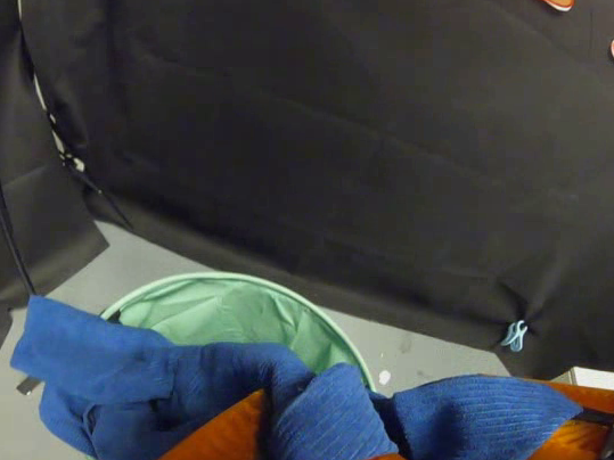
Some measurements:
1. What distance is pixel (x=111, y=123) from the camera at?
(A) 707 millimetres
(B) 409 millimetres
(A) 707 millimetres
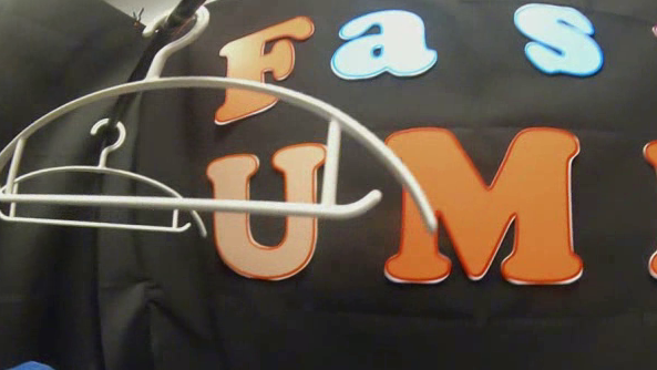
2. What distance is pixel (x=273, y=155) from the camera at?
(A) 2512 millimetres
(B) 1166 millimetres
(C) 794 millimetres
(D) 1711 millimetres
(C) 794 millimetres
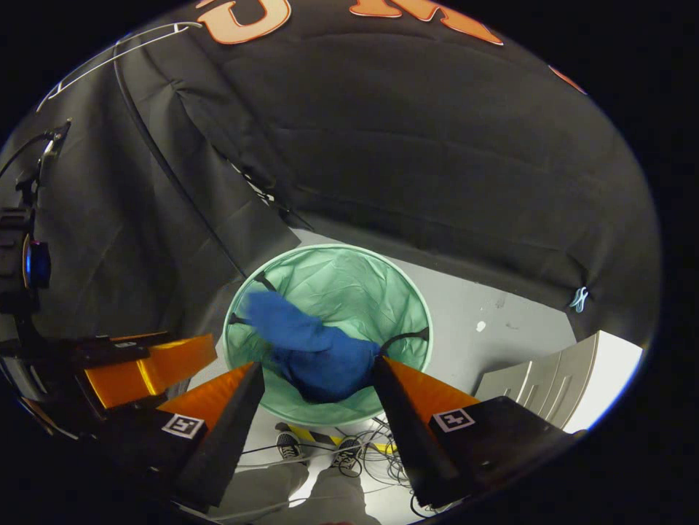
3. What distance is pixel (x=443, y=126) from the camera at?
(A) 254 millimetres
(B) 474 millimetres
(B) 474 millimetres
